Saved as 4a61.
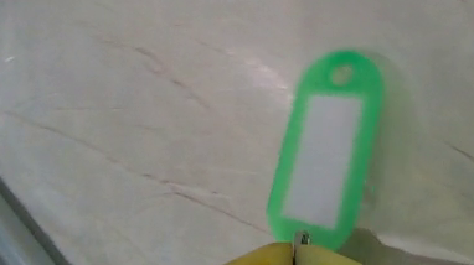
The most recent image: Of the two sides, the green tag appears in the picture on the right.
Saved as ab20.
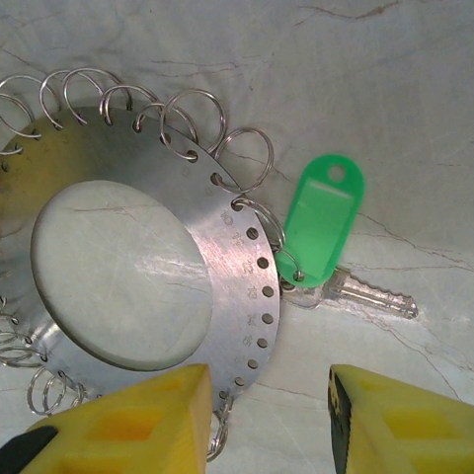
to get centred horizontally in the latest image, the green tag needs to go left.
